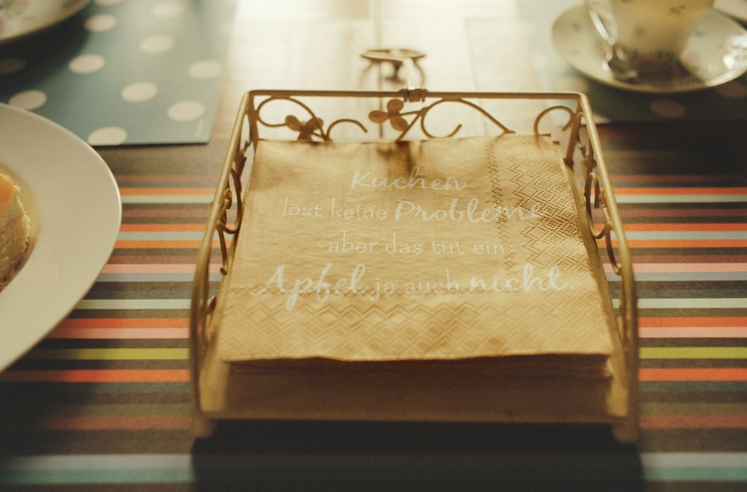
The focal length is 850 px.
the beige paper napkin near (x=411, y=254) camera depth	39 cm
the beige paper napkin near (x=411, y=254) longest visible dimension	16 cm
